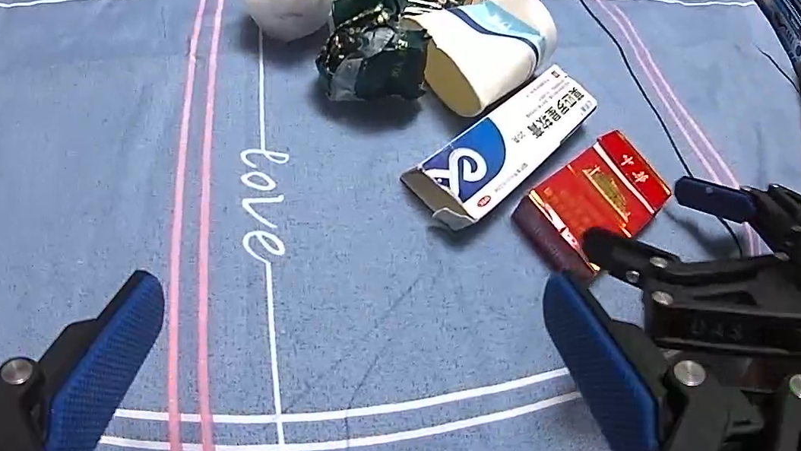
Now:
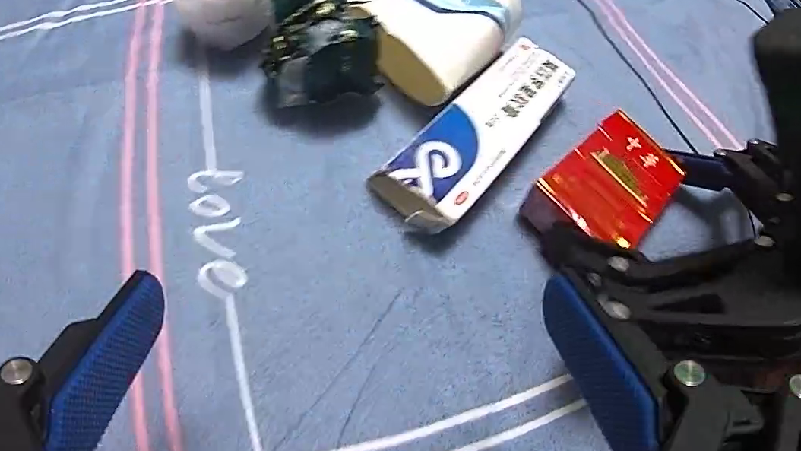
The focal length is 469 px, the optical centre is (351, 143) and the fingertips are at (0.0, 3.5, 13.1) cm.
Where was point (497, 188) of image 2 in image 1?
[515, 197]
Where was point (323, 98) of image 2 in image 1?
[372, 98]
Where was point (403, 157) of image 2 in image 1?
[437, 158]
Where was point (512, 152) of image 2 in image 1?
[533, 166]
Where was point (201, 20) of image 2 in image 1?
[267, 12]
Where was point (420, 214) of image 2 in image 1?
[446, 210]
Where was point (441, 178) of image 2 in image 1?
[469, 181]
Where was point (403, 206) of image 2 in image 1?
[431, 202]
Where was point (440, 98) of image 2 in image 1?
[475, 111]
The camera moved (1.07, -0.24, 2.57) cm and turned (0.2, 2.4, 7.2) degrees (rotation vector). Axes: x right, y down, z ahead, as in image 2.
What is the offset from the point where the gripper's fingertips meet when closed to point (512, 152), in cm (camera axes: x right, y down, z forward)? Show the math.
In image 1: (533, 166)
Lens distortion: small
Without the rotation = (533, 166) rotated by (-0.2, -2.4, -7.2) degrees = (512, 146)
Disparity in y = 146 − 152 = -6 px, too small to triangulate
Estimated depth ≈ 21.1 cm
Right of the camera ≈ 7.6 cm
Down from the camera ≈ 0.4 cm
Offset = (right, down, depth) − fingertips = (7.6, 0.4, 21.1) − (0.0, 3.5, 13.1) = (7.6, -3.1, 8.0) cm
Between the fingers? no
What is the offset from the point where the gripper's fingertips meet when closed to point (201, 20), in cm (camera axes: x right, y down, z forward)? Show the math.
In image 1: (267, 12)
Lens distortion: too large to triangulate
Estimated depth ≈ 25.0 cm
Right of the camera ≈ -8.5 cm
Down from the camera ≈ -7.0 cm
Offset = (right, down, depth) − fingertips = (-8.5, -7.0, 25.0) − (0.0, 3.5, 13.1) = (-8.5, -10.5, 11.9) cm
Between the fingers? no
